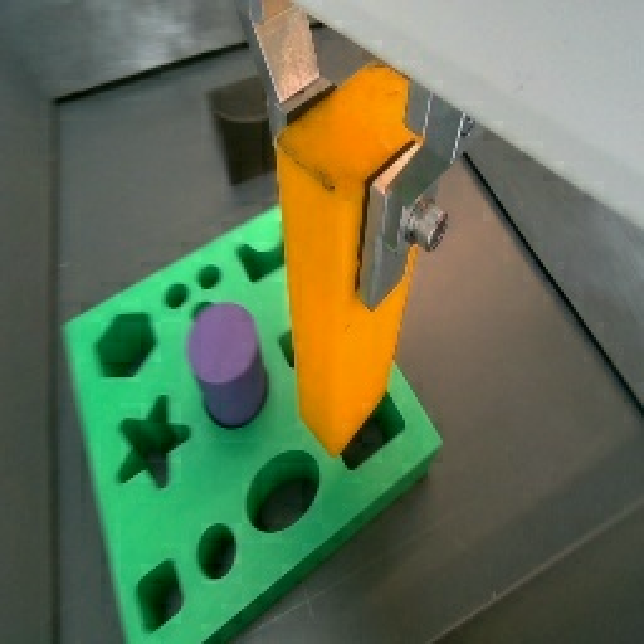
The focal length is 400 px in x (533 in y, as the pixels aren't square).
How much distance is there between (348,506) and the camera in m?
0.27

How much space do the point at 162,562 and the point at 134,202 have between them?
0.34 meters

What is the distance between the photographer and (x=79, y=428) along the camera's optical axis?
1.158 feet

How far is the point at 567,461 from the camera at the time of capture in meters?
0.33

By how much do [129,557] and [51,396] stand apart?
0.17 meters

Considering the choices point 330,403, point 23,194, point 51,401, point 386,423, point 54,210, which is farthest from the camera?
point 54,210

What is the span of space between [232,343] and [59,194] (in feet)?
1.19

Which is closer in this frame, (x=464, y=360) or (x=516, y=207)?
(x=464, y=360)

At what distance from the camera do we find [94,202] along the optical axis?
0.48 m

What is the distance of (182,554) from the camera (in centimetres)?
26.1

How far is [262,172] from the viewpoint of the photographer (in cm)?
49.3

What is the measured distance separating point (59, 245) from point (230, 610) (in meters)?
0.37

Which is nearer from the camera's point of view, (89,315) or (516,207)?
(89,315)

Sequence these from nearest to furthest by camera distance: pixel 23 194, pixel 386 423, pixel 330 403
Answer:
pixel 330 403
pixel 386 423
pixel 23 194

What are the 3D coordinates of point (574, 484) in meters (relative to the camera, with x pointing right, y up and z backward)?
(0.216, -0.099, -0.323)

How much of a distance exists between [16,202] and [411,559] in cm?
48.4

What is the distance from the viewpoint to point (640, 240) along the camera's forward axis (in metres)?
0.36

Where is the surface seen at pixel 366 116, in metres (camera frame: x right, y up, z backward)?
(0.018, 0.055, -0.138)

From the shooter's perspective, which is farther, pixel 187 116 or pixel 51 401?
pixel 187 116

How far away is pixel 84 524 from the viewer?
12.51 inches

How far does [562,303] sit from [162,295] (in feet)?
1.29

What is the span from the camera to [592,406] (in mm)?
352

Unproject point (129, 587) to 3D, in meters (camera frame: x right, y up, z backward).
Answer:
(-0.120, -0.128, -0.253)
